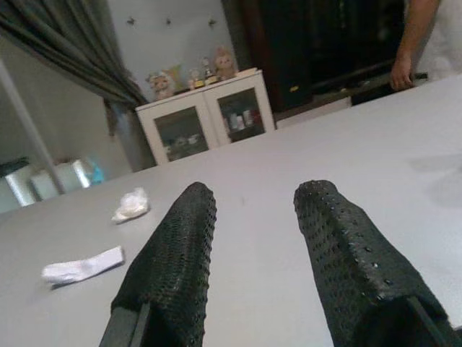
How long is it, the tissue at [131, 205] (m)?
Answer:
roughly 0.06 m
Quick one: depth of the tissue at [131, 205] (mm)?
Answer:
roughly 496 mm
